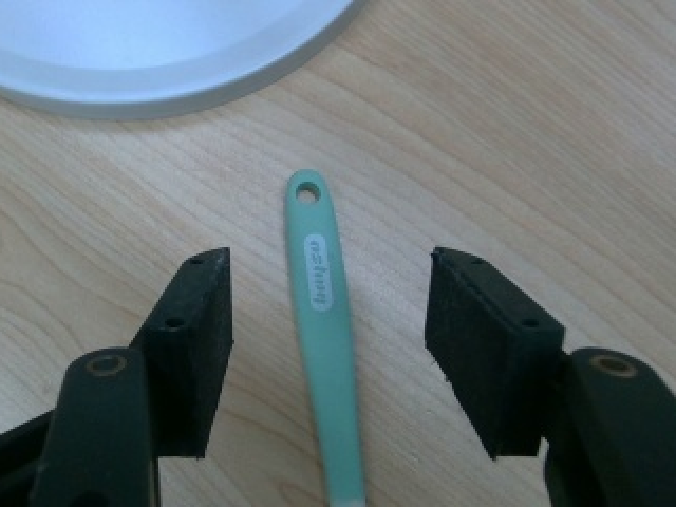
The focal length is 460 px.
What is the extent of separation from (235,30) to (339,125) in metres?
0.047

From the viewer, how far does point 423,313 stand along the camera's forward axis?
158mm

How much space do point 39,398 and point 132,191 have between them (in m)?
0.075

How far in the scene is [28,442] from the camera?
6.1cm

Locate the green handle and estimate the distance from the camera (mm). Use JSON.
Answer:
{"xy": [324, 317], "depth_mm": 146}

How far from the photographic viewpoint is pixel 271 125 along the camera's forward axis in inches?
6.28

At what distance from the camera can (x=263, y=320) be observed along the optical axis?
5.97 inches

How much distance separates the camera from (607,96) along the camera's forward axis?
176 mm

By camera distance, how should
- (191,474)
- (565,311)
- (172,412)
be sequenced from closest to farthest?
1. (172,412)
2. (191,474)
3. (565,311)

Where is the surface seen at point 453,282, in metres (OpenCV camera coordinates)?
(0.022, 0.006, 0.094)

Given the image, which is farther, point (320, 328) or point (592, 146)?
point (592, 146)

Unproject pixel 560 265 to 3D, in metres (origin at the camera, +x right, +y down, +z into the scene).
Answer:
(0.076, 0.004, 0.166)

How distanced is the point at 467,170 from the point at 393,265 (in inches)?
1.69

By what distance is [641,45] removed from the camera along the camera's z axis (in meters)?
0.180

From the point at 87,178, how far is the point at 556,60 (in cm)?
17.3

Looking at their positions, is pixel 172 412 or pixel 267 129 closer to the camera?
pixel 172 412

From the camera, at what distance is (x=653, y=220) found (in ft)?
0.564

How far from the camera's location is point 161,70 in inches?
5.81
